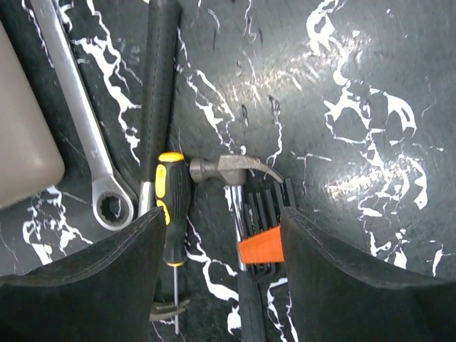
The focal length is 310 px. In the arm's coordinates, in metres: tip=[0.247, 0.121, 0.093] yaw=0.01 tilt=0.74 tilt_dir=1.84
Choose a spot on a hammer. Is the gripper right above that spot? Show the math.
Hammer: at (228, 169)
Where the gripper would land: (245, 184)
Error right in the picture ≈ -0.011 m
Error up in the picture ≈ 0.012 m
Picture right, in the arm's axes = (cos(yaw), sin(yaw)) = (cos(0.01), sin(0.01)) = (1.000, 0.010)
Picture up, in the arm's axes = (-sin(yaw), cos(yaw)) = (-0.010, 1.000)
Move = error right × picture right + error up × picture up = -0.011 × (1.000, 0.010) + 0.012 × (-0.010, 1.000) = (-0.011, 0.012) m
Target = tip + move = (0.247, 0.121) + (-0.011, 0.012) = (0.236, 0.133) m
Distance to move = √((-0.011)² + 0.012²) = 0.016 m
Lined up (within 0.02 m)? 0.016 < 0.02, so yes
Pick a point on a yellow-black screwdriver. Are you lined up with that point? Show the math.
Yellow-black screwdriver: at (173, 183)
Where the gripper would land: (245, 184)
Error right in the picture ≈ -0.048 m
Error up in the picture ≈ 0.002 m
Picture right, in the arm's axes = (cos(yaw), sin(yaw)) = (cos(0.01), sin(0.01)) = (1.000, 0.010)
Picture up, in the arm's axes = (-sin(yaw), cos(yaw)) = (-0.010, 1.000)
Move = error right × picture right + error up × picture up = -0.048 × (1.000, 0.010) + 0.002 × (-0.010, 1.000) = (-0.048, 0.002) m
Target = tip + move = (0.247, 0.121) + (-0.048, 0.002) = (0.199, 0.123) m
Distance to move = √((-0.048)² + 0.002²) = 0.048 m
Lined up (within 0.02 m)? 0.048 ≥ 0.02, so no
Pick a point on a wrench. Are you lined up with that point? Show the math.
Wrench: at (112, 192)
Where the gripper would land: (245, 184)
Error right in the picture ≈ -0.104 m
Error up in the picture ≈ -0.009 m
Picture right, in the arm's axes = (cos(yaw), sin(yaw)) = (cos(0.01), sin(0.01)) = (1.000, 0.010)
Picture up, in the arm's axes = (-sin(yaw), cos(yaw)) = (-0.010, 1.000)
Move = error right × picture right + error up × picture up = -0.104 × (1.000, 0.010) + (-0.009) × (-0.010, 1.000) = (-0.104, -0.010) m
Target = tip + move = (0.247, 0.121) + (-0.104, -0.010) = (0.143, 0.111) m
Distance to move = √((-0.104)² + (-0.010)²) = 0.104 m
Lined up (within 0.02 m)? 0.104 ≥ 0.02, so no
